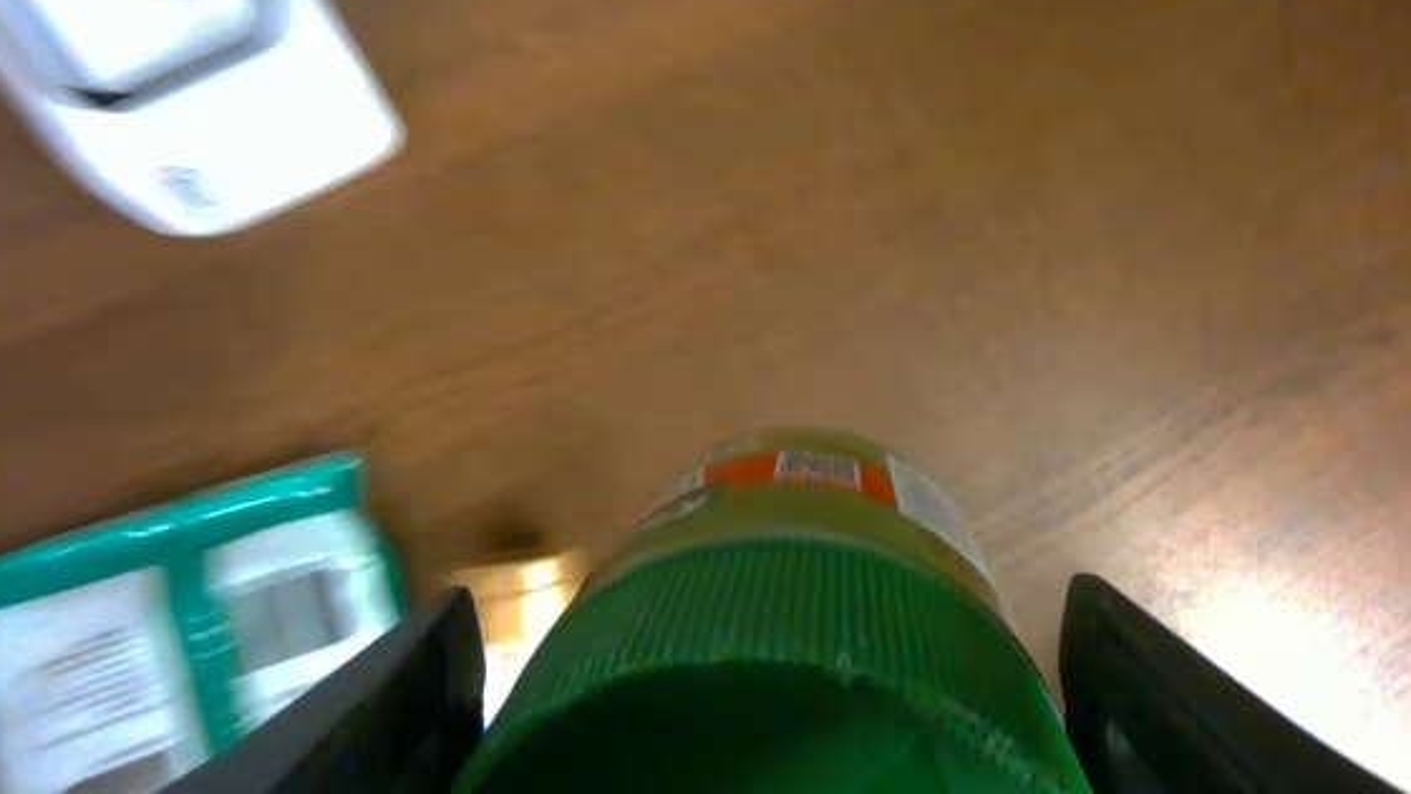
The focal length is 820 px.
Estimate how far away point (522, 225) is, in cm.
34.5
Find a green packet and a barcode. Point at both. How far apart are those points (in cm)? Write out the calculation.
Green packet: pixel (159, 621), depth ≈ 28.2 cm
Barcode: pixel (288, 613), depth ≈ 29.0 cm
Offset across the image ≈ 4.0 cm
Depth offset = 29.0 - 28.2 = 0.8 cm
Straight-line distance = √(offset across the image² + depth offset²) = √(4.0² + 0.8²) = 4.1 cm
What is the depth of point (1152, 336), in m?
0.394
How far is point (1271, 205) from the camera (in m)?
0.418
